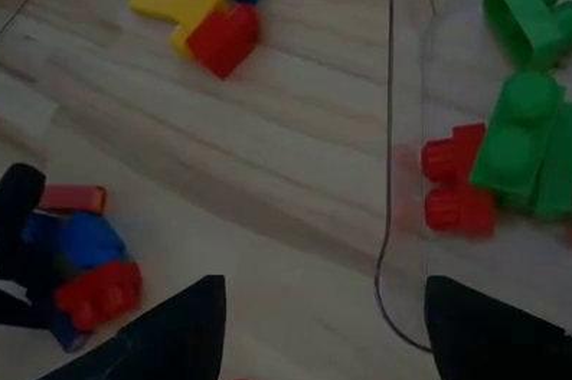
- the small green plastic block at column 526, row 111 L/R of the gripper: Right
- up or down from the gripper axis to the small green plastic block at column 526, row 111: Up
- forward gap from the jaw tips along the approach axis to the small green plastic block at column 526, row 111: 14.9 cm
